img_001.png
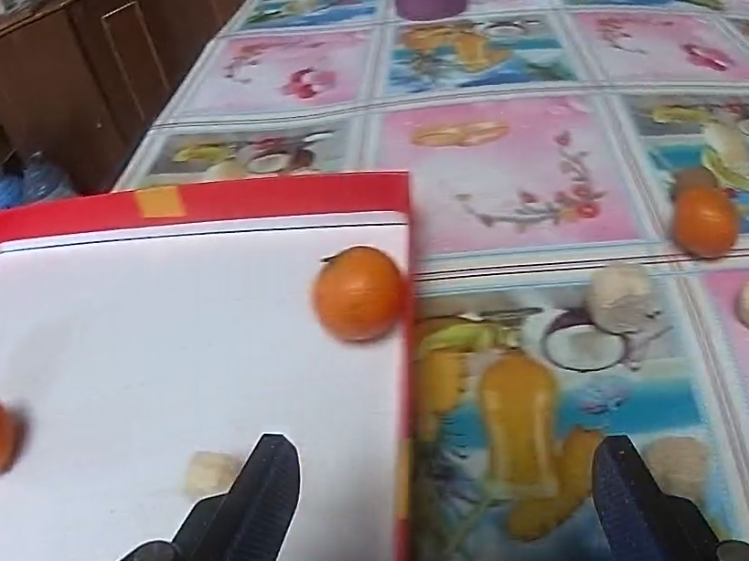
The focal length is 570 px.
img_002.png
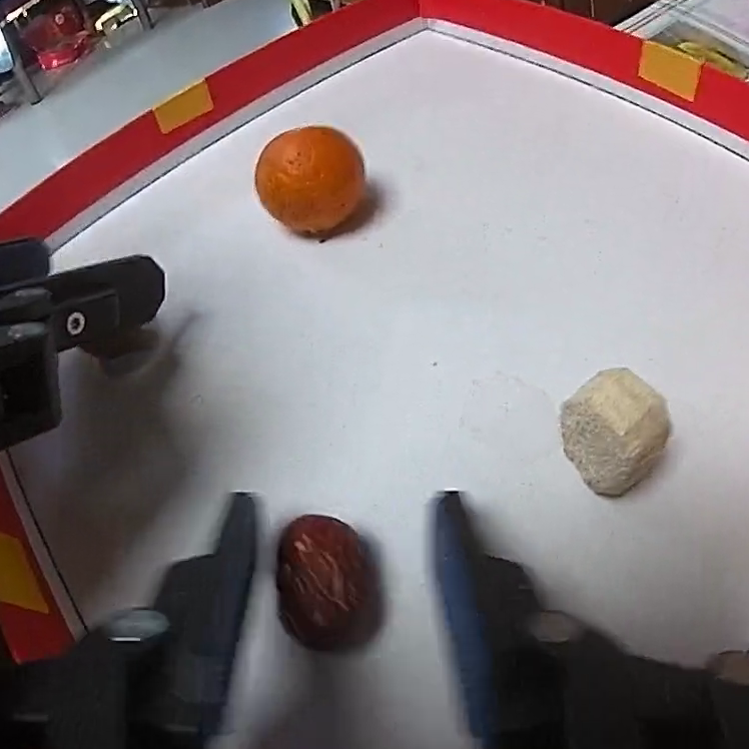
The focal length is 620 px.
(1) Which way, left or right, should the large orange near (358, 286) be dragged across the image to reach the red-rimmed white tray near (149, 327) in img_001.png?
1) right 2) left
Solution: 2
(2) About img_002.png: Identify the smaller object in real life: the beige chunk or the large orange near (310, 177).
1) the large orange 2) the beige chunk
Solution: 2
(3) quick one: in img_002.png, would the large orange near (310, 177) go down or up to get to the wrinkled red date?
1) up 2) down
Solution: 2
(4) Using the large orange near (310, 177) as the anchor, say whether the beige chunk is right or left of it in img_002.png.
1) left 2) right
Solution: 2
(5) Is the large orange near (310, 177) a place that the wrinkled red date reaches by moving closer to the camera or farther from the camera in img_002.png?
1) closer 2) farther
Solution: 2
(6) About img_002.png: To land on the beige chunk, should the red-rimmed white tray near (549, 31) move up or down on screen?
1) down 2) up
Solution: 1
